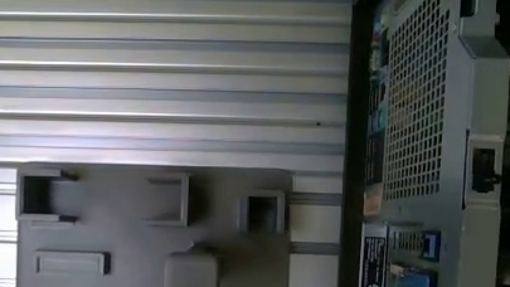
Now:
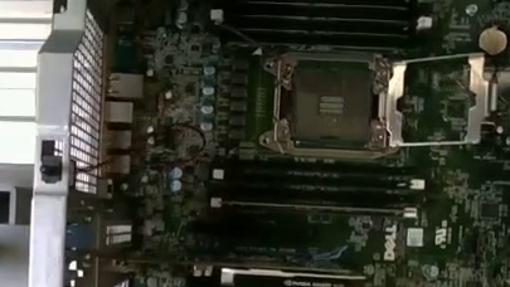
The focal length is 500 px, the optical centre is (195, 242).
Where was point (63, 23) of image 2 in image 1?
[472, 28]
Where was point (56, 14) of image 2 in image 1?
[463, 18]
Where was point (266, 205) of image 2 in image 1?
out of view
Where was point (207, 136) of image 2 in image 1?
hidden
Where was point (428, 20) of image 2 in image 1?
out of view
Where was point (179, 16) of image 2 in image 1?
hidden
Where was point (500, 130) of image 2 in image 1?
out of view
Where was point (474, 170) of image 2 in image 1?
out of view
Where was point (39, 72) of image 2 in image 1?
[474, 78]
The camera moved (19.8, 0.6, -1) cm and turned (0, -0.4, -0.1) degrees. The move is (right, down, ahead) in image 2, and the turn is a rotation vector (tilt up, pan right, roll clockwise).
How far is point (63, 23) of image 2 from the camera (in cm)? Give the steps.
Same point in image 1: (472, 28)
Lens distortion: small
Without the rotation = (472, 28) rotated by (0, 0.4, 0.1) degrees = (477, 28)
Disparity in x = 477 - 63 = 414 px
Pixels from centre = 477 - 195 = 282 px
Depth = (focal length · move right - pixels from centre · move ahead) / disparity = (500 · 19.8 - 282 · (-1)) / 414 = (9900 - (-282)) / 414 = 10182 / 414 = 24.6 cm
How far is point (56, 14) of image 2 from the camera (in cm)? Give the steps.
Same point in image 1: (463, 18)
Lens distortion: small
Without the rotation = (463, 18) rotated by (0, 0.4, 0.1) degrees = (468, 18)
Disparity in x = 468 - 56 = 412 px
Pixels from centre = 468 - 195 = 273 px
Depth = (focal length · move right - pixels from centre · move ahead) / disparity = (500 · 19.8 - 273 · (-1)) / 412 = (9900 - (-273)) / 412 = 10173 / 412 = 24.7 cm
